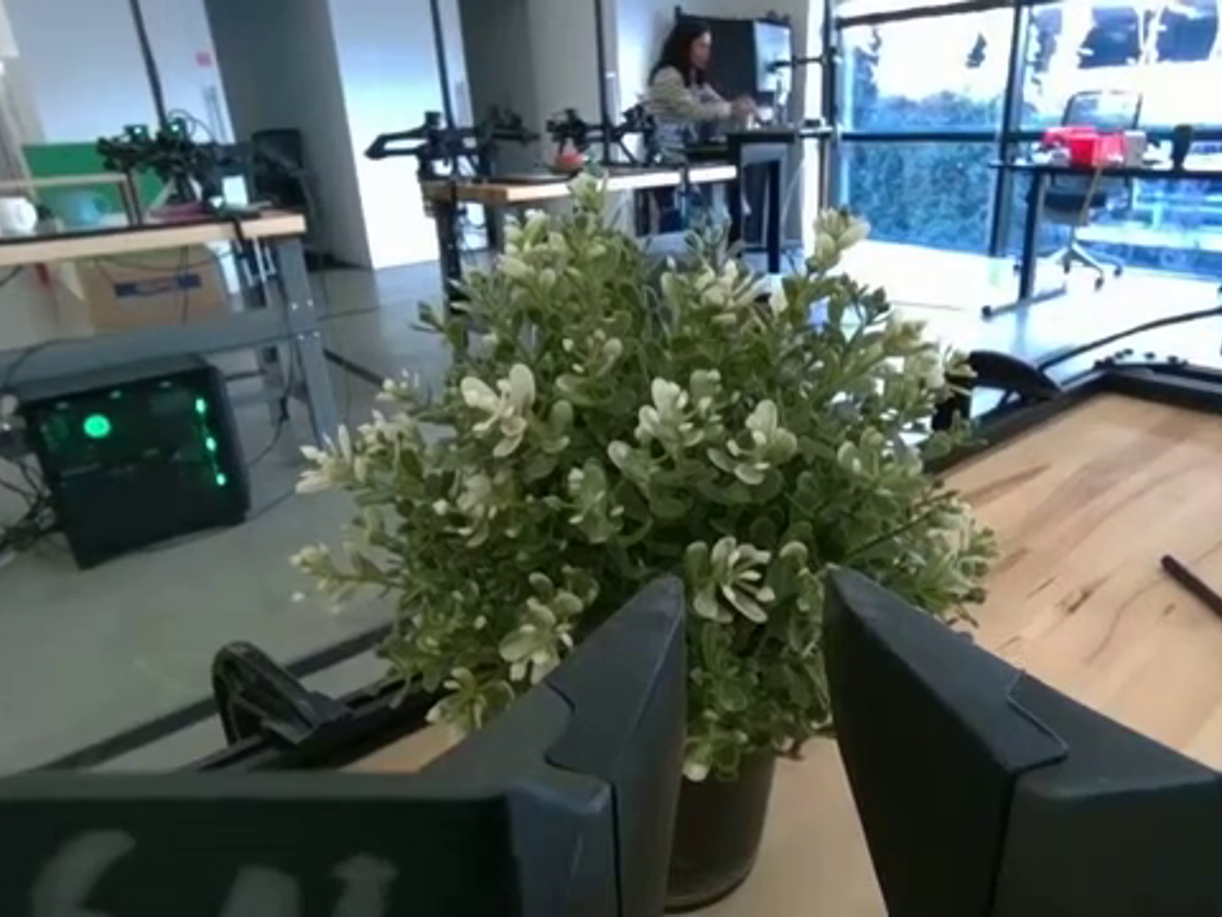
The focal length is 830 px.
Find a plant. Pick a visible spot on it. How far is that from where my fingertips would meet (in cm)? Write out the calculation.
Where the fingertips would meet: pixel (749, 612), depth ≈ 11.0 cm
Plant: pixel (678, 424), depth ≈ 17.8 cm
Forward = object depth - fingertip depth = 17.8 - 11.0 = 6.8 cm
Right of the fingertips ≈ -0.9 cm
Down from the fingertips ≈ -2.8 cm
Total distance = sqrt(forward^2 + right^2 + down^2) = sqrt(6.8^2 + (-0.9)^2 + (-2.8)^2) = 7.4 cm
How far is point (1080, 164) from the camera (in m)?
3.638
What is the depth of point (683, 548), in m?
0.190
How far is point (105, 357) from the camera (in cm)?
226.4
